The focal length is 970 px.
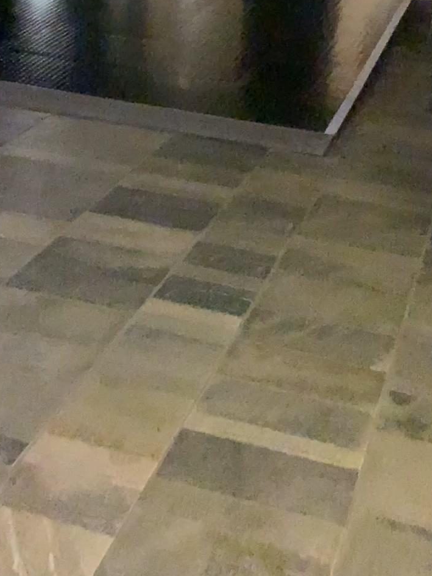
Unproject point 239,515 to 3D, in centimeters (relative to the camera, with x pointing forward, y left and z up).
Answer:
(218, -5, -50)

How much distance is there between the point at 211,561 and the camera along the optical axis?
2052mm

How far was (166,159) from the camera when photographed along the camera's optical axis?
13.4 ft

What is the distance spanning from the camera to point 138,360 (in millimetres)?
2704

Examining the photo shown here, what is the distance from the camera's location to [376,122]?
4665mm

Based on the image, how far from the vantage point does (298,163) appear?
4128mm

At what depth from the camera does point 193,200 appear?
12.2 ft

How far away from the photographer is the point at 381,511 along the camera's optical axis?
2.22 metres

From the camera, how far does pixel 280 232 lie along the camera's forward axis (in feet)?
11.5

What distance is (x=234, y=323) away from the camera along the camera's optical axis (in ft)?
9.56

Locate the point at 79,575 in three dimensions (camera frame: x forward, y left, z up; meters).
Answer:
(2.00, 0.27, -0.57)

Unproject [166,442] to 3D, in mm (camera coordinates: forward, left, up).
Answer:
(2396, 121, -373)
